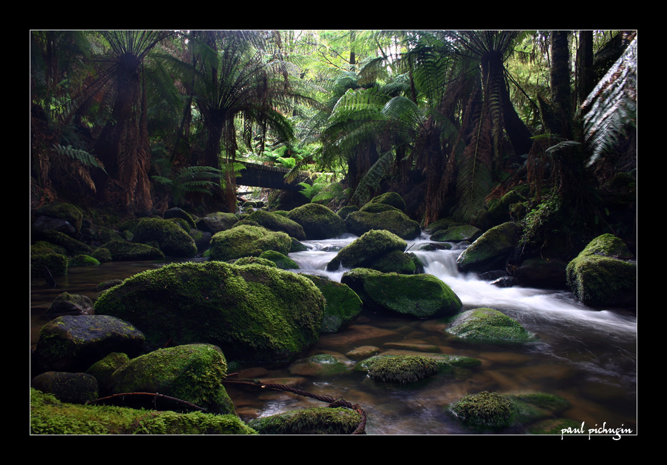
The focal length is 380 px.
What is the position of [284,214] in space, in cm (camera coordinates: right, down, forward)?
(-134, -50, 1045)

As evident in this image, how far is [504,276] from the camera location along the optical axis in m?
6.03

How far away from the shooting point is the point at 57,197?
8.62 meters

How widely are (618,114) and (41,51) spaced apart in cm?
726

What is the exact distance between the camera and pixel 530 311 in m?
4.69

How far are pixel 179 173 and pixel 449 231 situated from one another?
8.09 m

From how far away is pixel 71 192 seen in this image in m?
9.27

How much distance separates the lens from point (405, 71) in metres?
10.9

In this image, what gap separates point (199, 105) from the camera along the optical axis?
1177 cm

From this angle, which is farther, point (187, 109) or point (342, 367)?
point (187, 109)

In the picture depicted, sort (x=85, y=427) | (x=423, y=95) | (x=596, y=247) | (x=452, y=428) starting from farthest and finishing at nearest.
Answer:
(x=423, y=95) → (x=596, y=247) → (x=452, y=428) → (x=85, y=427)

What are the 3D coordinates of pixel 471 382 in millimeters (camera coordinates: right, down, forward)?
(974, 1062, 2684)

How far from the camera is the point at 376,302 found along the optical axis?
4465 mm

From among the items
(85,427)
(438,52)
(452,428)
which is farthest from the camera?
(438,52)

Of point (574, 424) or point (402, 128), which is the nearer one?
point (574, 424)

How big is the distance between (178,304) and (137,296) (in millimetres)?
314

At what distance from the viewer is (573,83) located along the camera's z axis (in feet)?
21.6

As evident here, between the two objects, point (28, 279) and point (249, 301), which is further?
point (249, 301)

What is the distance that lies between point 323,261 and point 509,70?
8.16m

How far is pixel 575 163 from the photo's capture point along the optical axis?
5.44 metres

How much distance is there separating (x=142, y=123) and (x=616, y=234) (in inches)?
366

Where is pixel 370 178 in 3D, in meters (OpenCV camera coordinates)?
(1.03, -1.49, 10.47)

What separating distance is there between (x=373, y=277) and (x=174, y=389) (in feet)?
9.78
